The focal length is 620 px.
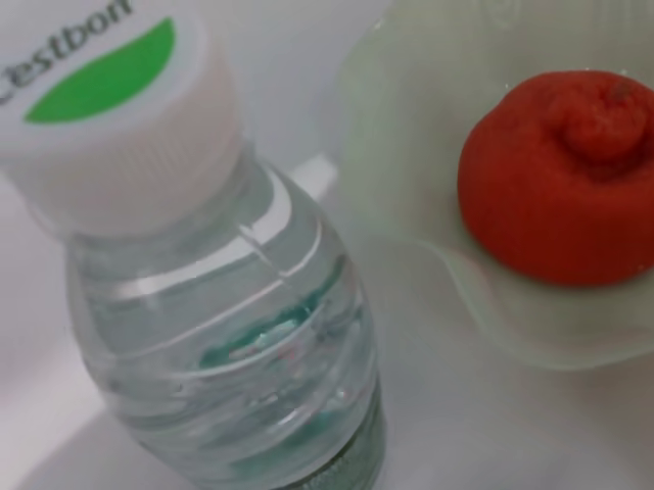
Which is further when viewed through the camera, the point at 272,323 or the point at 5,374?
the point at 5,374

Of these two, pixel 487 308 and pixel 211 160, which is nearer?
pixel 211 160

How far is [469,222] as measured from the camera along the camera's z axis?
0.812 feet

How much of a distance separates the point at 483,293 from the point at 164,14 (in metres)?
0.19

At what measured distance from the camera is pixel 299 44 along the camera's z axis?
0.35 m

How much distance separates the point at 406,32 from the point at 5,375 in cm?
21.9

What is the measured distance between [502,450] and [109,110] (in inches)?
7.37

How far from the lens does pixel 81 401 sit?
0.792ft

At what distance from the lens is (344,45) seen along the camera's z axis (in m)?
0.34

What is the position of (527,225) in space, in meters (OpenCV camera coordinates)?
(0.069, -0.008, 0.220)

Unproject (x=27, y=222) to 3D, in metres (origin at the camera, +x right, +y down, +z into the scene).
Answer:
(-0.145, -0.012, 0.296)

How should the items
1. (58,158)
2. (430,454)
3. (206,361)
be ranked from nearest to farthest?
1. (58,158)
2. (206,361)
3. (430,454)

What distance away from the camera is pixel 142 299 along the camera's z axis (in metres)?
0.09

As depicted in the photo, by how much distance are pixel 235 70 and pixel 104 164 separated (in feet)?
0.93

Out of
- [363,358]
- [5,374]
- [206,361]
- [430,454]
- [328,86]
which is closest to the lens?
[206,361]

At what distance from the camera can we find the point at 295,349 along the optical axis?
0.359 feet

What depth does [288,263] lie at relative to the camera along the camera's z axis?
0.343 feet

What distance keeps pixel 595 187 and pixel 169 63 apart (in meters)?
0.17

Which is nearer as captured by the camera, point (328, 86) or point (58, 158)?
point (58, 158)

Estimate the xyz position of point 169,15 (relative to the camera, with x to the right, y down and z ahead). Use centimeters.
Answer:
(-2.1, -2.9, 7.8)

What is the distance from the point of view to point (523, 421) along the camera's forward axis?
0.720ft

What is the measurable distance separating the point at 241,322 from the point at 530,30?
0.794ft

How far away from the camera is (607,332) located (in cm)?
23.4
